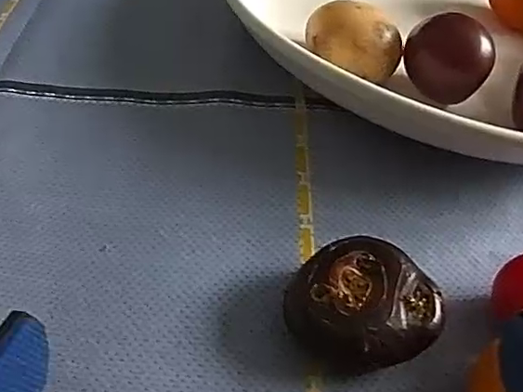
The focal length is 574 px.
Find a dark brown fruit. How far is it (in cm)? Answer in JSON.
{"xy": [363, 303], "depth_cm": 16.1}
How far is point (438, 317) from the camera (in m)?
0.164
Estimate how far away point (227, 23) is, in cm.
29.6
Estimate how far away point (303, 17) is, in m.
0.296
